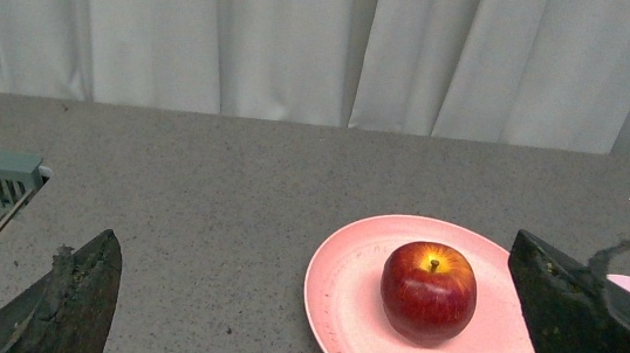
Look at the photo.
The apple at (428, 284): lateral and vertical shift needed to align the TCP?
right: 4.6in, down: 8.0in
Would the gripper still be short of the apple at (428, 284) after advancing 10in in the direction it points?
no
